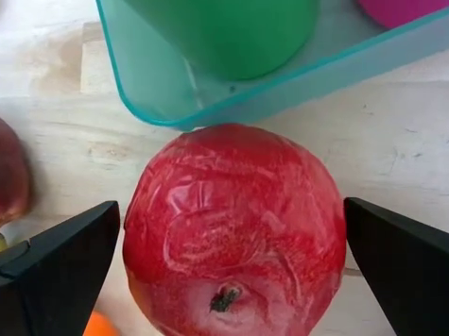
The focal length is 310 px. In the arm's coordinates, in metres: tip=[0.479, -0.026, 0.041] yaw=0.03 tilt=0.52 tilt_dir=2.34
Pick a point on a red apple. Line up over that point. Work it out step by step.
Red apple: at (234, 231)
Where the gripper would land: (239, 217)
Offset right in the image ~ 0.008 m
Offset up in the image ~ 0.002 m
Image right, in the arm's axes = (cos(yaw), sin(yaw)) = (cos(0.03), sin(0.03)) = (1.000, 0.030)
Image up, in the arm's axes = (-sin(yaw), cos(yaw)) = (-0.030, 1.000)
Move = offset right * image right + offset up * image up = 0.008 * (1.000, 0.030) + 0.002 * (-0.030, 1.000) = (0.008, 0.002) m
New position = tip + move = (0.479, -0.026) + (0.008, 0.002) = (0.487, -0.024) m
Distance to move = sqrt(0.008**2 + 0.002**2) = 0.008 m
Lined up already (within 0.02 m)? 0.008 < 0.02, so yes
